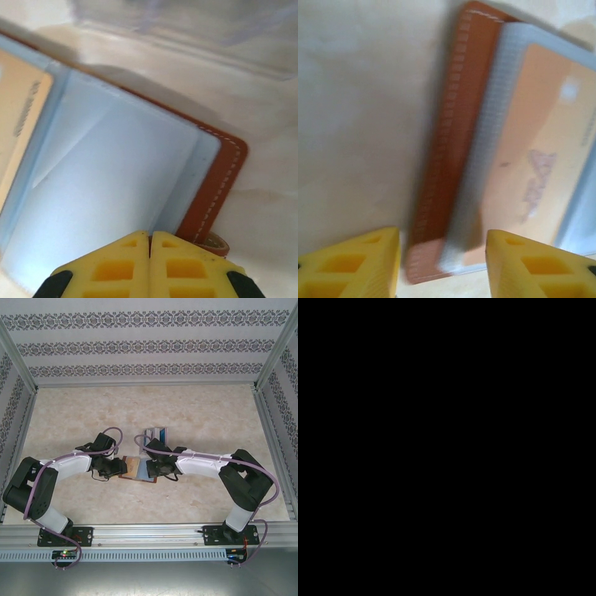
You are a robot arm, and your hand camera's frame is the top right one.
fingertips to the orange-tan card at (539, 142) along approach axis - 0.7 inches.
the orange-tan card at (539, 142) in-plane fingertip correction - 1.5 inches right / 1.3 inches up.
